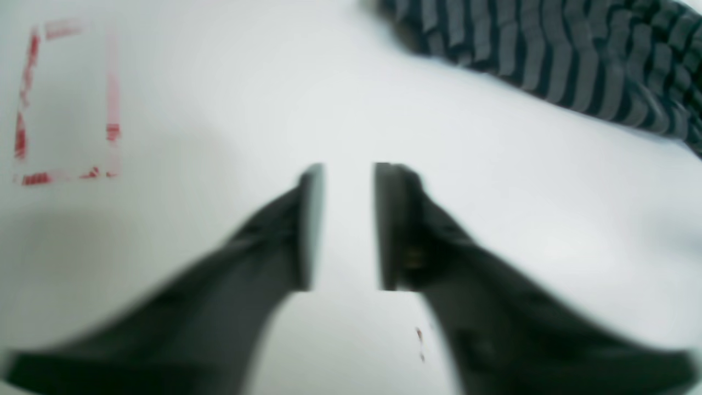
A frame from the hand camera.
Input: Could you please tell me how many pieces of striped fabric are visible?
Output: One.
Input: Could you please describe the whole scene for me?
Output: The view looks onto a mostly bare white surface, with blurry dark gripper fingers reaching in from the bottom. A dark striped cloth lies near the top right, and worn red and pink tape marks form a rectangular outline at the upper left.
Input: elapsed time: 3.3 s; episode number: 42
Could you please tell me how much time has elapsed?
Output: The elapsed time is 3.3 s.
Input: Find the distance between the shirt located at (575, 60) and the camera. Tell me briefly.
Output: The camera is 30.3 centimetres from the shirt located at (575, 60).
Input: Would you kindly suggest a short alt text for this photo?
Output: Gripper above a white tabletop with striped cloth
